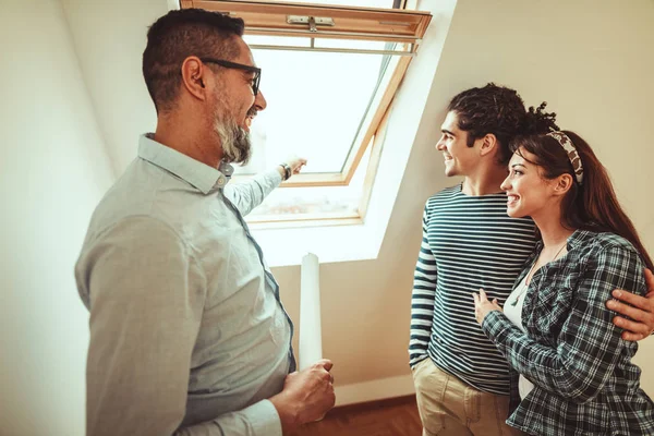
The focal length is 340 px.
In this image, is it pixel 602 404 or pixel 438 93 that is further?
pixel 438 93

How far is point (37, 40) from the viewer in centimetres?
88

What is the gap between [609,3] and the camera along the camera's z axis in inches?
47.0

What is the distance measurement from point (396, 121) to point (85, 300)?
1342 mm

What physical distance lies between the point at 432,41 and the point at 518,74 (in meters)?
0.39

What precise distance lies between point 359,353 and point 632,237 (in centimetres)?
161

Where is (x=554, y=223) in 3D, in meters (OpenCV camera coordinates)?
(0.69, 0.02, 1.04)

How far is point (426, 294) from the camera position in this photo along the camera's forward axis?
4.79ft

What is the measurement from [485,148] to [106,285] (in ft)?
4.00

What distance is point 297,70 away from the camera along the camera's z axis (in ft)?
5.03

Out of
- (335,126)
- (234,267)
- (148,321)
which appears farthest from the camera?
(335,126)

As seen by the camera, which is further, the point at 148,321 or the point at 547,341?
the point at 547,341

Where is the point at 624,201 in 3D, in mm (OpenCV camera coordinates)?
(1629, -93, 1866)

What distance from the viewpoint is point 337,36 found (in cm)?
120

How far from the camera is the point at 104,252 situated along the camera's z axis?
60 centimetres

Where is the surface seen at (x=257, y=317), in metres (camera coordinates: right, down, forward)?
(-0.17, 0.24, 0.83)

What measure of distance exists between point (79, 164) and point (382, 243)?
4.24 feet

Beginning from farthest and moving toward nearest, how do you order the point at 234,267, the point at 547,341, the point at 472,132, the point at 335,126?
the point at 335,126
the point at 472,132
the point at 547,341
the point at 234,267

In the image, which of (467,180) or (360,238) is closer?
(467,180)

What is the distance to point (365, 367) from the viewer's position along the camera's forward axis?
2273 mm

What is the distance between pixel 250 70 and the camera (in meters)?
0.88

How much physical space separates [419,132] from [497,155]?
0.31 metres

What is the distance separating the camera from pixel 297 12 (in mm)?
1112
